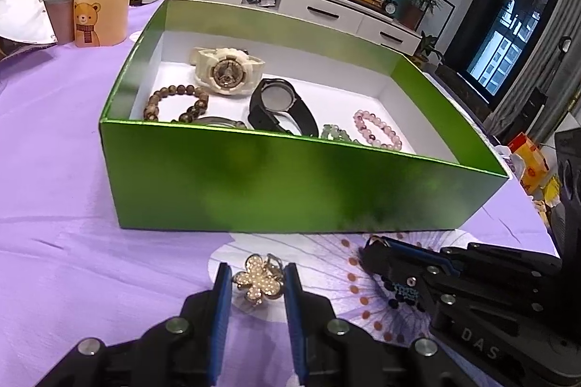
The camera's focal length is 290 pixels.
If the arm's fingers were set just wide enough for the cream watch, would they be too wide for the gold flower pin? yes
Would the gold flower pin overhang the gripper more than the cream watch does? no
Which image half, left or right, should the arm drop a lid in so it is on the other side from the part of the green box at column 173, row 176? right
If rows were numbered upward starting from the bottom edge, which of the gold flower pin or the cream watch would be in a higher-numbered row? the cream watch
